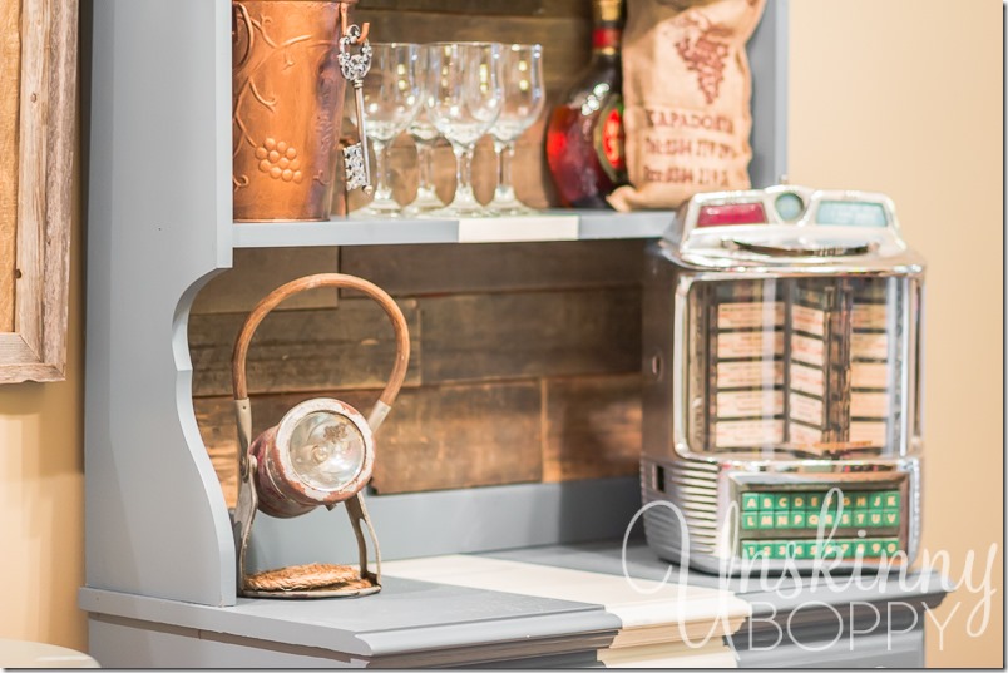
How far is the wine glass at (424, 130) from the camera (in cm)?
324.5
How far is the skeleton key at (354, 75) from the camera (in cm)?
309.0
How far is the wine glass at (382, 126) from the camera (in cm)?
317.2
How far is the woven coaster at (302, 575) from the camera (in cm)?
310.6
